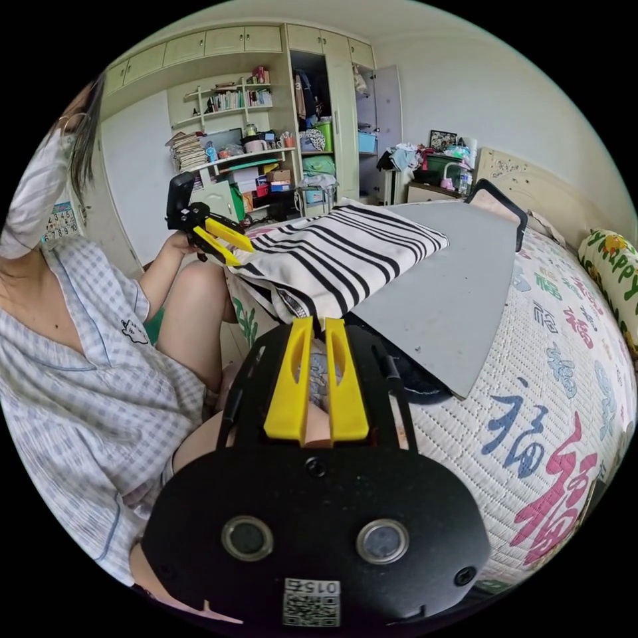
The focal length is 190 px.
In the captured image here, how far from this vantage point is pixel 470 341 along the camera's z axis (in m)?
0.165

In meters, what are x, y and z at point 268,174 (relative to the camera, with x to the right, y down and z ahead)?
(-0.616, -1.755, 1.754)

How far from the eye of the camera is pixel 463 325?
0.592 feet

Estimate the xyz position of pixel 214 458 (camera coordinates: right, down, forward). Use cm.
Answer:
(-3.3, 4.2, 4.4)

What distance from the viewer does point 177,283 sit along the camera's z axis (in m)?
0.354

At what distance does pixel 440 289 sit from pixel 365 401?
0.233m

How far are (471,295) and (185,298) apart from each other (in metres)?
0.544

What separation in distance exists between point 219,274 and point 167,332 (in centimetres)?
18.9

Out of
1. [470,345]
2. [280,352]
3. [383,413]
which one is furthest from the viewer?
[470,345]

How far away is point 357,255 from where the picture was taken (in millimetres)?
236

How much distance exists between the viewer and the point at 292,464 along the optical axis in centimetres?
4.5

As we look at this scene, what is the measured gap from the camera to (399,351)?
6.63 inches

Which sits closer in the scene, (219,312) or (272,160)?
(219,312)

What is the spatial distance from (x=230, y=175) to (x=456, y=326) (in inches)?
94.93

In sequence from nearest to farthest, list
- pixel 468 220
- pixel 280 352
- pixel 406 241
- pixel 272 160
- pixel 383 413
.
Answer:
pixel 383 413, pixel 280 352, pixel 406 241, pixel 468 220, pixel 272 160

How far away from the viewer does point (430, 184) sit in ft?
4.475

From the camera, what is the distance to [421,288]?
230 millimetres

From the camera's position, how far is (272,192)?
70.99 inches

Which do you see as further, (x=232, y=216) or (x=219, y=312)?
(x=232, y=216)

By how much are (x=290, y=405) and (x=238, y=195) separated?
2.382 metres

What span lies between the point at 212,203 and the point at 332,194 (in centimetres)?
148.5

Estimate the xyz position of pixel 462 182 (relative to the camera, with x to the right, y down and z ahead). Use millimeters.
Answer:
(1335, -1312, 1131)

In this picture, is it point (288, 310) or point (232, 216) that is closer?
point (288, 310)
